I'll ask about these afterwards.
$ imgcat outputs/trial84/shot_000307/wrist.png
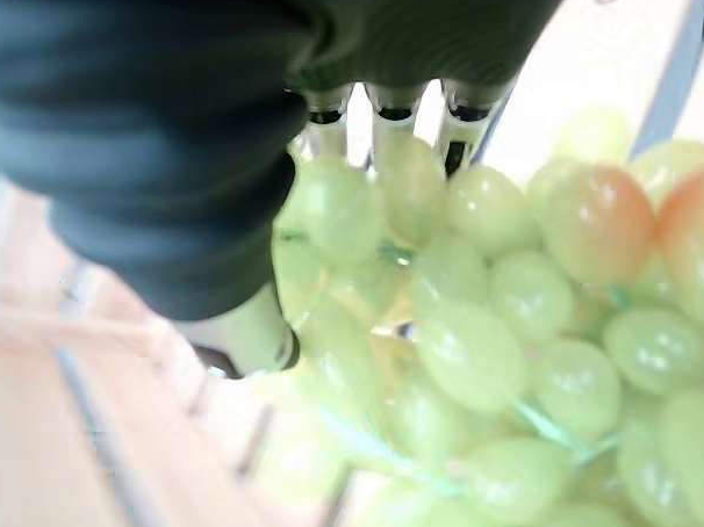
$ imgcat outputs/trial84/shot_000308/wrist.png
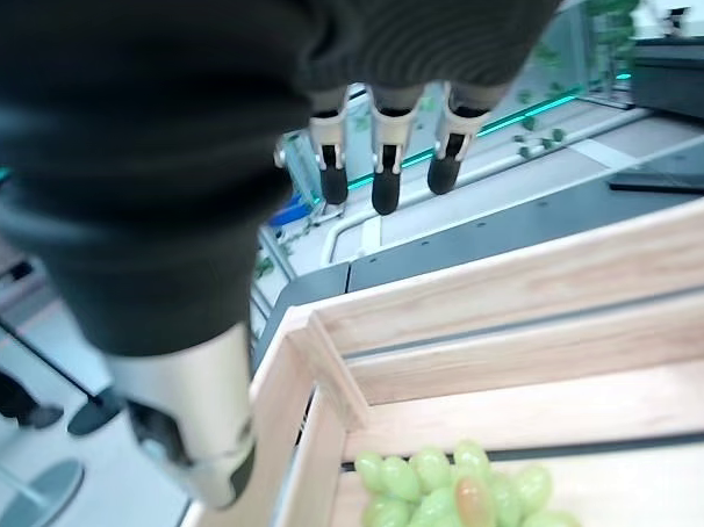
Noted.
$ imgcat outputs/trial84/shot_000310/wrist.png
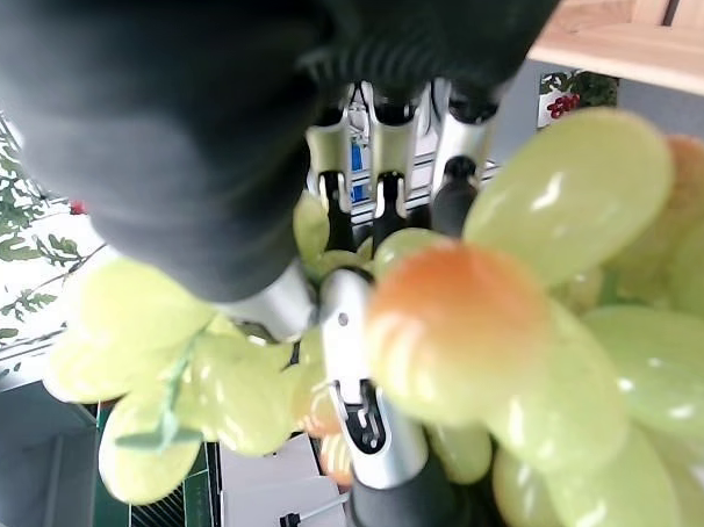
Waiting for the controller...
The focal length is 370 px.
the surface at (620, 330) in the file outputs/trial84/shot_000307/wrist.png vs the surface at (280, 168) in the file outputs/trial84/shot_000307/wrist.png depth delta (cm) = 3.9
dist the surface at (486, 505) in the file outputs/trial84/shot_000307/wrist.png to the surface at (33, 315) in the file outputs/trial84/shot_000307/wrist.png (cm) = 34.0
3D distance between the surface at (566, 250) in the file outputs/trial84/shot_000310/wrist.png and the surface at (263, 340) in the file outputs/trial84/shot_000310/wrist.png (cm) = 7.1
